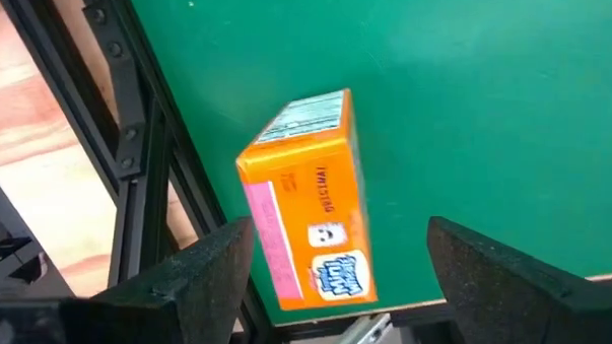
From the camera, how far is the point at 342,27, in centimeters?
21.3

From the camera, how far is the orange cereal box at 309,215, in centimeters?
12.5

From the camera, how far is the point at 76,245, in centimeters?
30.1

